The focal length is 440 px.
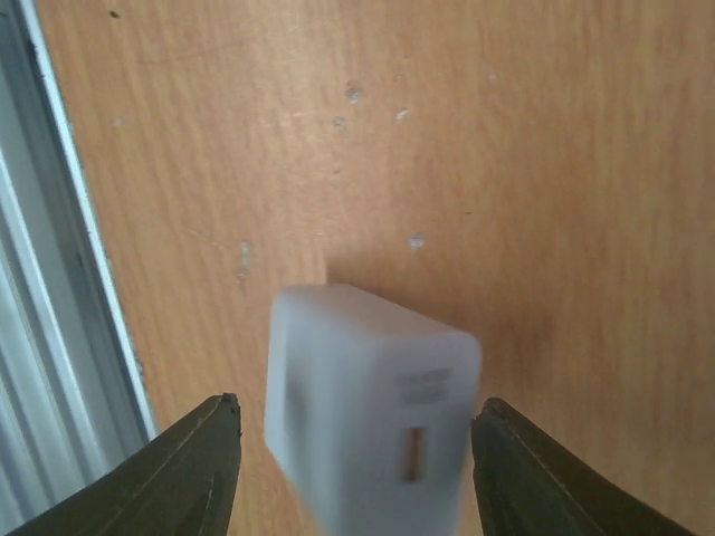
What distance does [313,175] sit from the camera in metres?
0.12

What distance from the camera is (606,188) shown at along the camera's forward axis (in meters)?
0.10

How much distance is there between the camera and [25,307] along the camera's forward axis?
0.18 meters

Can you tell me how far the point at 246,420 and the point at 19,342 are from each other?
10.8cm

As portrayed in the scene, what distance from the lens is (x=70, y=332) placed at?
17.7cm

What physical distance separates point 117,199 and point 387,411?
0.12 meters

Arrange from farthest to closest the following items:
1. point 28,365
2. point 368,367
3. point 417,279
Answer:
point 28,365 > point 417,279 > point 368,367

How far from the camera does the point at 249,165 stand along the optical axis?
131mm

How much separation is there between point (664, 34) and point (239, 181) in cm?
11.1

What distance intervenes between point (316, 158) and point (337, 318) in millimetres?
53

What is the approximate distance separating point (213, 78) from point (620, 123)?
0.352 ft

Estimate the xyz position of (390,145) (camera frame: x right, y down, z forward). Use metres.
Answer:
(0.010, -0.032, 0.116)

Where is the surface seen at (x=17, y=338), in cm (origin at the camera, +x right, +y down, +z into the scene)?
(-14.3, 3.1, 18.4)

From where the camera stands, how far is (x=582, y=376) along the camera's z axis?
117 mm

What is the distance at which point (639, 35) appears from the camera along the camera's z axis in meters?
0.09

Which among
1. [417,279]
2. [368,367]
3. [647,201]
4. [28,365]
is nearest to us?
[368,367]

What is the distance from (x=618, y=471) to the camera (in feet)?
0.40

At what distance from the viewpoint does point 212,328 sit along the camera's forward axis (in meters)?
0.15

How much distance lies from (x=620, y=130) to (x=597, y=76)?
0.01 m

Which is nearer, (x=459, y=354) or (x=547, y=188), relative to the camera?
(x=459, y=354)

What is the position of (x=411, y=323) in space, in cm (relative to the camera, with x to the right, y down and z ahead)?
(1.2, 1.2, 9.3)

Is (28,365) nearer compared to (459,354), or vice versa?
(459,354)

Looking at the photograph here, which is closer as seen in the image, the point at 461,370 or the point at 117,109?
the point at 461,370
